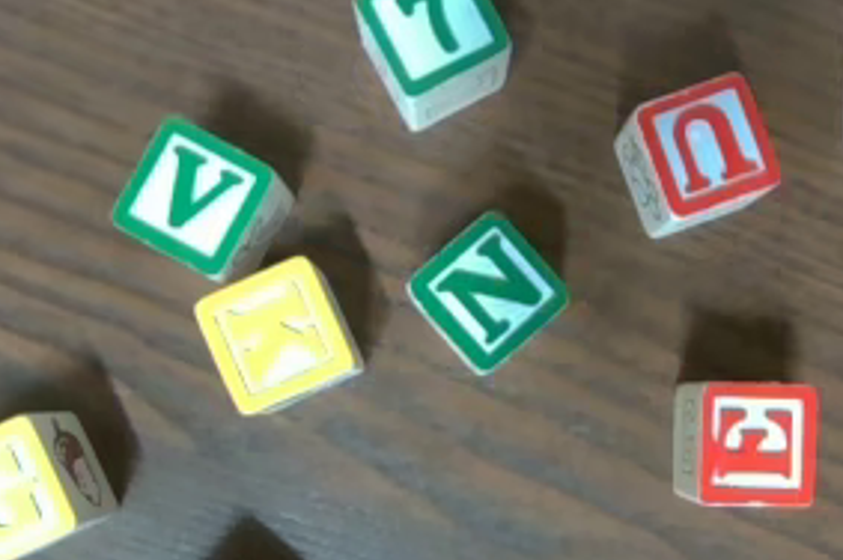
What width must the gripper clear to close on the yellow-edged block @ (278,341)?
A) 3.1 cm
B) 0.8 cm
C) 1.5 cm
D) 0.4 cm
A
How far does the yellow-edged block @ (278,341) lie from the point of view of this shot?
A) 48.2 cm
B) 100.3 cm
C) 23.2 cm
C
